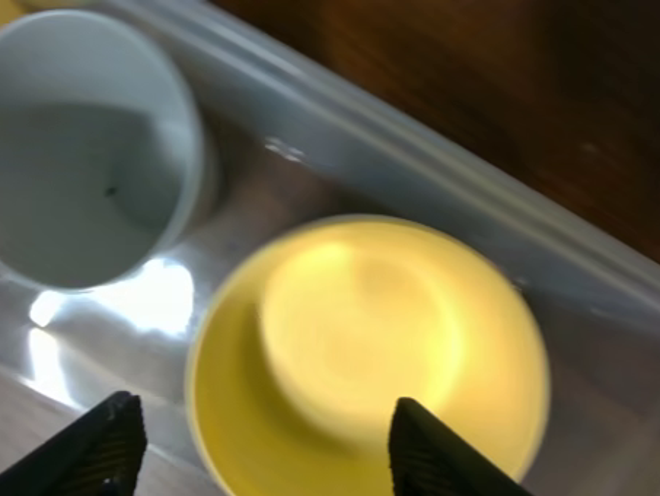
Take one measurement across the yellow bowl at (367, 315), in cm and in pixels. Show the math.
Actual size ≈ 11.7 cm
Edges: (191, 427), (529, 314)
Apparent size = √((529 − 191)² + (427 − 314)²) = 356 px
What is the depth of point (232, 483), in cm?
16.9
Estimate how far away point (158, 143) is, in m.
0.214
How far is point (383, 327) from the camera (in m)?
0.202
